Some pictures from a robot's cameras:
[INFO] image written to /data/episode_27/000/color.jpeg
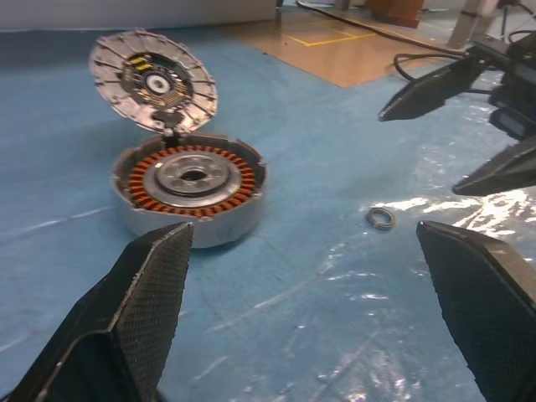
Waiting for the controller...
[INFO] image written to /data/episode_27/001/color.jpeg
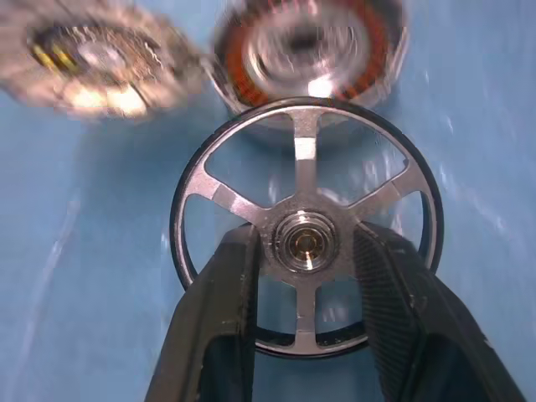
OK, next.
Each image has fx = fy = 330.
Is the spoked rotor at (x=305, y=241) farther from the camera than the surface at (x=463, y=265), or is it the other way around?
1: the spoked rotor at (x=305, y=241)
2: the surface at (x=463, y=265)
2
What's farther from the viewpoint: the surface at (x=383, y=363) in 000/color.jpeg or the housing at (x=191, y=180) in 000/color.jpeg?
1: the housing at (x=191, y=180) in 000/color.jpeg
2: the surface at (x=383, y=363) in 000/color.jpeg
1
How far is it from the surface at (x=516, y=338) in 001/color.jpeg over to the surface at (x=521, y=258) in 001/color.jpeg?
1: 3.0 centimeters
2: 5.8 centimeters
1
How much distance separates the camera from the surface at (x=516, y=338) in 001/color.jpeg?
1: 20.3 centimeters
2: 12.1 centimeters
2
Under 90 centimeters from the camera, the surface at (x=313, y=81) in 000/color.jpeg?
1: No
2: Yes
2
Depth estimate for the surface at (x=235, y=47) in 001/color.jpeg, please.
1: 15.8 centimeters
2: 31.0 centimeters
1
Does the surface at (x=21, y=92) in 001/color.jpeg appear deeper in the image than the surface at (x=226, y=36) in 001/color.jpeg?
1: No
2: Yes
1
